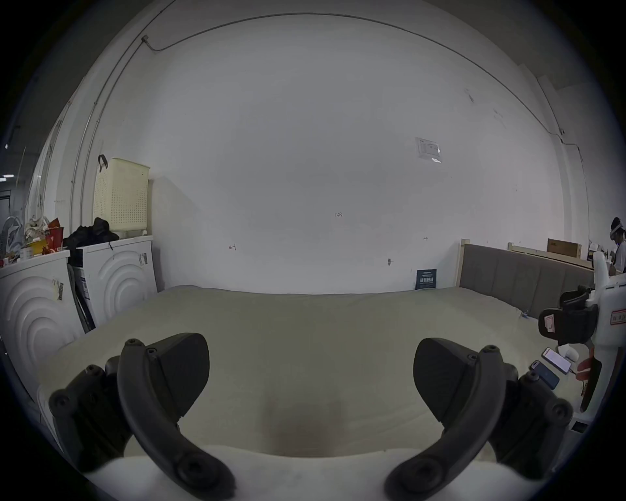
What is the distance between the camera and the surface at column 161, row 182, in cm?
around 96.9 cm
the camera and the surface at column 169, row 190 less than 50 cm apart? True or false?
false
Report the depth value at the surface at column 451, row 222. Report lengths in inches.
around 42.9 in
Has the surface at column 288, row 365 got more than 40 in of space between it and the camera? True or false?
false
